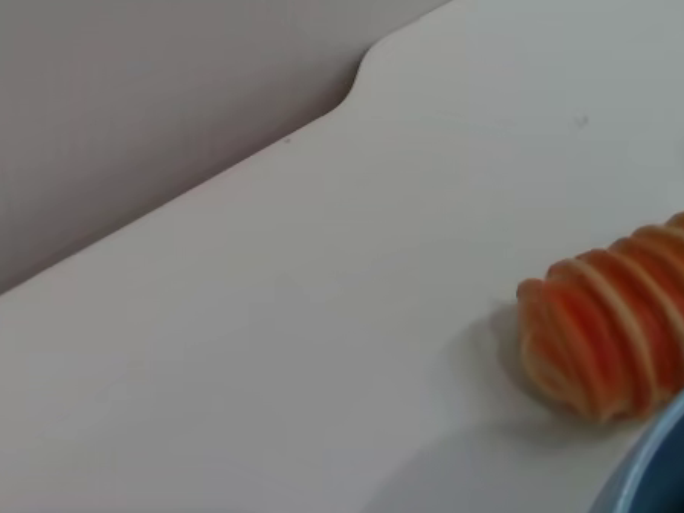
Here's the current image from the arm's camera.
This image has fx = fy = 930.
Prompt: Please tell me the depth of the point at <458, 69> as seen from the camera.
Response: 0.447 m.

Prompt: How far back from the lens is the point at <17, 129>?
Response: 0.322 m.

Prompt: depth from camera for the point at <451, 464>
Response: 0.310 m.

Prompt: How far away does the point at <368, 286> sit from the point where this was shot?
Response: 0.355 m.

Prompt: Range to the point at <225, 118>?
Response: 0.405 m.

Prompt: The point at <435, 96> or the point at <269, 298>, farther from camera?
Response: The point at <435, 96>.

Prompt: How far is the point at <451, 464> to the point at <225, 118>?
Response: 0.183 m.

